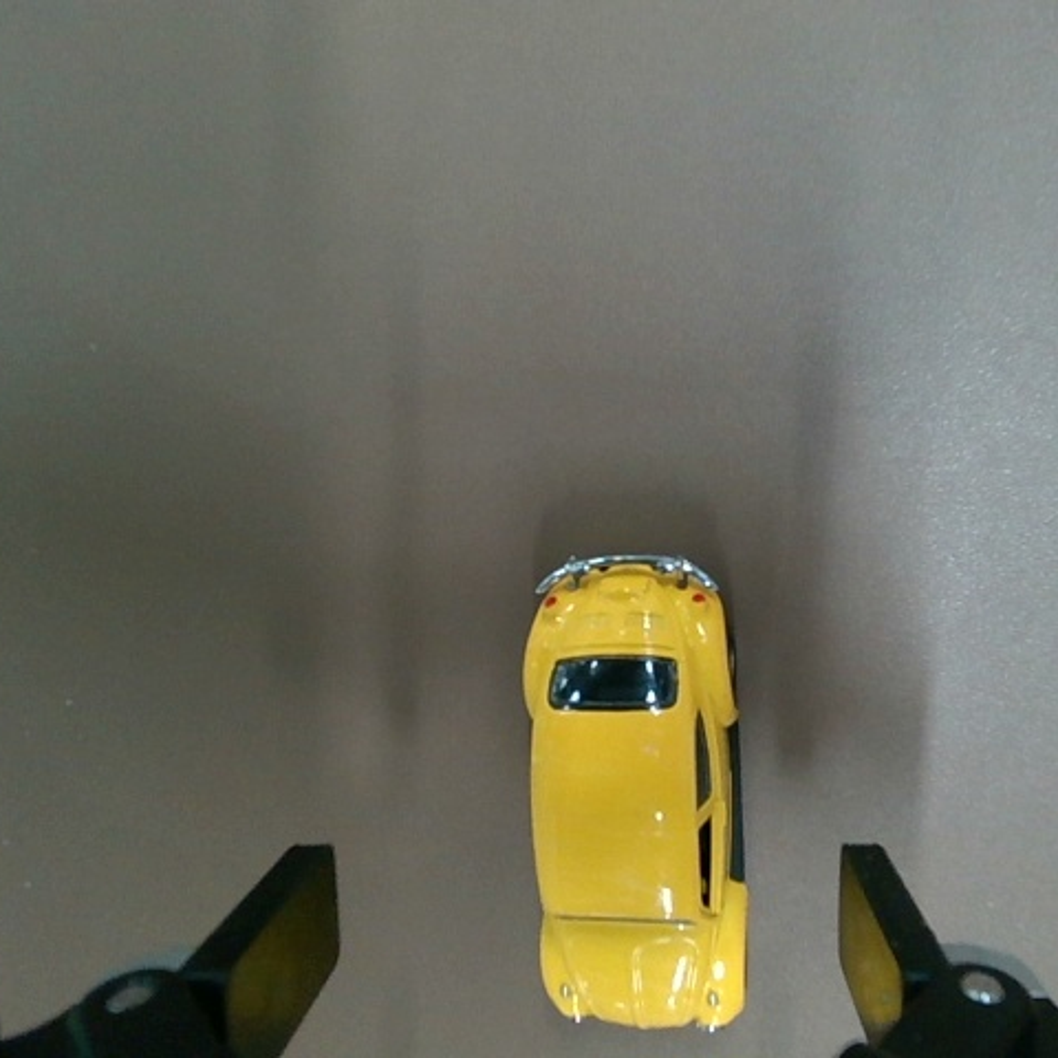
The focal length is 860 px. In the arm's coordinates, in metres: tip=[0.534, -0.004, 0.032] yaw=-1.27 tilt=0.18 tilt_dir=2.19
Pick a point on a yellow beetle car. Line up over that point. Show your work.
Yellow beetle car: pixel (629, 655)
Where the gripper would land: (597, 845)
Offset right in the picture ≈ 0.005 m
Offset up in the picture ≈ 0.037 m
Picture right, in the arm's axes = (cos(yaw), sin(yaw)) = (cos(-1.27), sin(-1.27)) = (0.296, -0.955)
Picture up, in the arm's axes = (-sin(yaw), cos(yaw)) = (0.955, 0.296)
Move = offset right × picture right + offset up × picture up = 0.005 × (0.296, -0.955) + 0.037 × (0.955, 0.296) = (0.037, 0.006) m
New position = tip + move = (0.534, -0.004) + (0.037, 0.006) = (0.571, 0.002) m
Distance to move = √(0.037² + 0.006²) = 0.037 m
Lined up to begin with (within 0.02 m)? 0.037 ≥ 0.02, so no
